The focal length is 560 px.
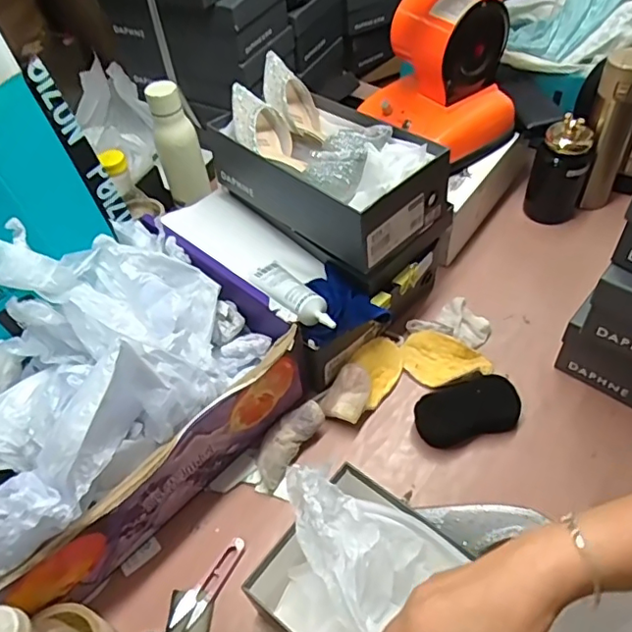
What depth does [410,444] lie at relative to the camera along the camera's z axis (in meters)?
0.689

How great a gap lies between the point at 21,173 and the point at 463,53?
0.595 metres

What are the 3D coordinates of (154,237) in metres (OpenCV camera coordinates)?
(-0.210, -0.103, 0.731)

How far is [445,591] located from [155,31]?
932 mm

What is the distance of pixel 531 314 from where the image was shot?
78.7 cm

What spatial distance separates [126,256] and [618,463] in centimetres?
61.9

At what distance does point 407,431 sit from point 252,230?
345 mm

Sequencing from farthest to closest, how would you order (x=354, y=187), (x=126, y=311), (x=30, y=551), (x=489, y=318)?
(x=489, y=318)
(x=354, y=187)
(x=126, y=311)
(x=30, y=551)

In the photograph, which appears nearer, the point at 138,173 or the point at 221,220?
the point at 221,220

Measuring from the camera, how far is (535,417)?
694mm

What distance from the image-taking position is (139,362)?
0.515 m

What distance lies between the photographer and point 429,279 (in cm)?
80.8

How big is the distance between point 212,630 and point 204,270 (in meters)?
0.393

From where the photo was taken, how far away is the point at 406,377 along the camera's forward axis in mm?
738

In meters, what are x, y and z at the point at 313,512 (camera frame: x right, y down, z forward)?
(-0.002, 0.179, 0.513)

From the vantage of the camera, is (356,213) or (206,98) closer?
(356,213)

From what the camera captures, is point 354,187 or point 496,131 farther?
point 496,131

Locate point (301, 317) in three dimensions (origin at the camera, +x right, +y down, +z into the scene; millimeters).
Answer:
(-16, 2, 646)

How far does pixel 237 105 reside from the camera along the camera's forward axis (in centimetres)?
73.7

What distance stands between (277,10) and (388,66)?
1.365 ft

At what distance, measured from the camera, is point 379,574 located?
1.660 feet

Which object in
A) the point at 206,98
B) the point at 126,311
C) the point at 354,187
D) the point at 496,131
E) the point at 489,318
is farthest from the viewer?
the point at 206,98

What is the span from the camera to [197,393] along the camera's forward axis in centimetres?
56.5
